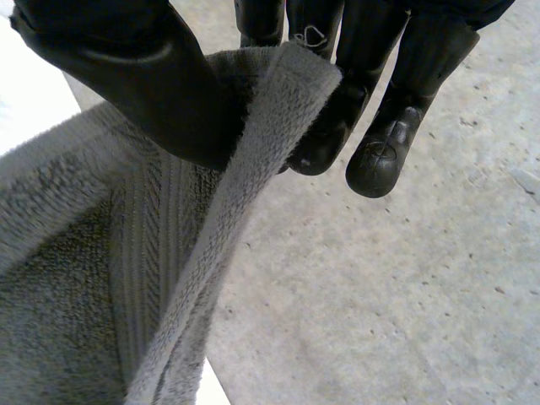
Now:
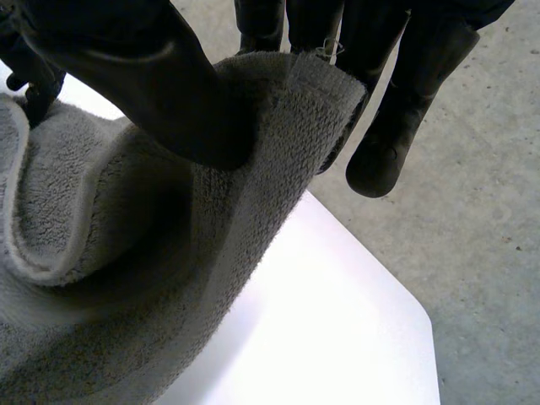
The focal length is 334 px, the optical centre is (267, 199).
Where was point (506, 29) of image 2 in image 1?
[470, 255]
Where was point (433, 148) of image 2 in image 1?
[376, 370]
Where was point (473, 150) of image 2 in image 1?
[424, 388]
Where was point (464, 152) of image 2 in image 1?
[412, 386]
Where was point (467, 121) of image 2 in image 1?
[420, 349]
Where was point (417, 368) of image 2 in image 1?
out of view
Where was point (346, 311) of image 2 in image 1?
out of view
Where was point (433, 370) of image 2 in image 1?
out of view
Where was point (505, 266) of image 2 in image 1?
out of view
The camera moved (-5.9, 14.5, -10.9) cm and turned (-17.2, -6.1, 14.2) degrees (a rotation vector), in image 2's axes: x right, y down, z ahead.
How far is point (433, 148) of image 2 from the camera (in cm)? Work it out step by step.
Same point in image 1: (376, 370)
Lens distortion: small
Corrected for the turn = (376, 370) rotated by (17.2, 6.1, -14.2) degrees = (431, 229)
Parallax in y = 229 − 148 = 81 px
Pixels from centre = 229 − 199 = 30 px
Depth = (focal length × move down − pixels from centre × move ahead) / parallax = (334 × 14.5 − 30 × (-10.9)) / 81 = (4843 − (-327)) / 81 = 5170 / 81 = 63.8 cm
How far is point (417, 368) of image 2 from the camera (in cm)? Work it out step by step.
Same point in image 1: out of view, so can't triangulate
Depth ≈ 49.8 cm
